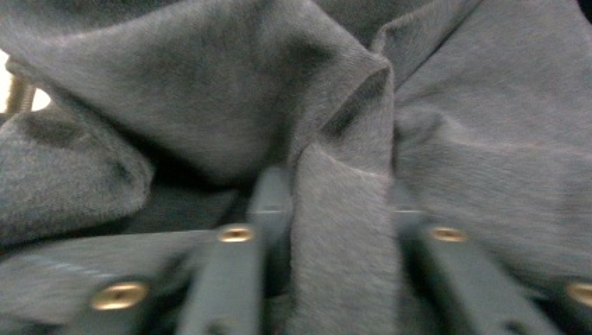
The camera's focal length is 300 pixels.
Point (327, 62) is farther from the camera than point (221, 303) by 1.6 inches.
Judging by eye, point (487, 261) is 2.5 inches from the camera.
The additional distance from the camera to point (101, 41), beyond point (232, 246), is 0.8 inches.
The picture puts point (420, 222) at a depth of 2.9 inches.
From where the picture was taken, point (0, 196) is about 3.4 inches away.
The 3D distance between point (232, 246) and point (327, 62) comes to 2.4 inches.
